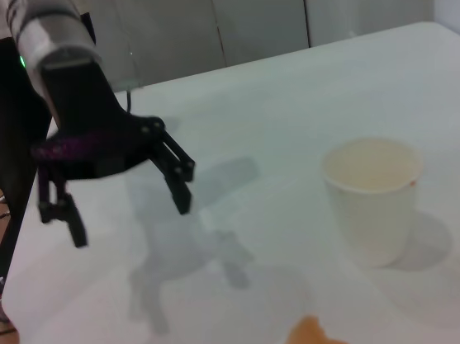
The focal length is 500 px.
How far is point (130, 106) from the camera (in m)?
0.696
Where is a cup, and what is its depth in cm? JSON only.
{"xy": [372, 199], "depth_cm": 35.5}
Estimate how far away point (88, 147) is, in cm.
32.7
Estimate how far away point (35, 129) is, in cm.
145.7
